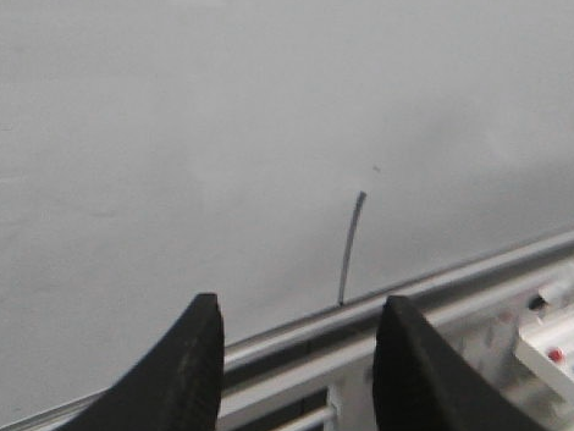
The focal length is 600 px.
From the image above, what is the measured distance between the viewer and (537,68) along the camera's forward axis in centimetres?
43.6

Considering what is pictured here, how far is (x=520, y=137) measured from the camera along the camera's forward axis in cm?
46.4

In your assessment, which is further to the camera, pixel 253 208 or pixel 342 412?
pixel 342 412

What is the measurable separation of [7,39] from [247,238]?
0.169m

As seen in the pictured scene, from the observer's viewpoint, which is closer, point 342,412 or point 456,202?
point 456,202

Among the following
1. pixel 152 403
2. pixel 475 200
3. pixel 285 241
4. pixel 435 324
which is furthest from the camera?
pixel 435 324

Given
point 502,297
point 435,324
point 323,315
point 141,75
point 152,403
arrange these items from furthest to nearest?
point 502,297, point 435,324, point 323,315, point 141,75, point 152,403

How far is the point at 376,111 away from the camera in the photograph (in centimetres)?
37.0

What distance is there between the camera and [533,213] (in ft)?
1.728

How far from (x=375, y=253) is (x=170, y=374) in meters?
0.356

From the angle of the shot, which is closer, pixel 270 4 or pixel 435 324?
pixel 270 4

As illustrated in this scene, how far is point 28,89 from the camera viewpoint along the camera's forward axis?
26.2 centimetres

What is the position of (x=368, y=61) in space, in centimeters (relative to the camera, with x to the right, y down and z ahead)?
(4.8, -9.1, 34.9)

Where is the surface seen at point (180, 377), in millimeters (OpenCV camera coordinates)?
(-14, 22, 84)

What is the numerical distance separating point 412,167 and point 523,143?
11.9 centimetres

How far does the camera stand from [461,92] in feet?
1.319

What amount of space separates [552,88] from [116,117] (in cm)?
33.8

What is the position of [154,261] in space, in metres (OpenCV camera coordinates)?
(-0.072, 0.025, 0.335)

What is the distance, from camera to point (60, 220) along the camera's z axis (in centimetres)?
29.6

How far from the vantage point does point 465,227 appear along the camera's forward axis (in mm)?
481

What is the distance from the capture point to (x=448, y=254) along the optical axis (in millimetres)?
484

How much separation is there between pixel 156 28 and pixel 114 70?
28mm

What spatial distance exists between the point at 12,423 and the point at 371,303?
0.242m
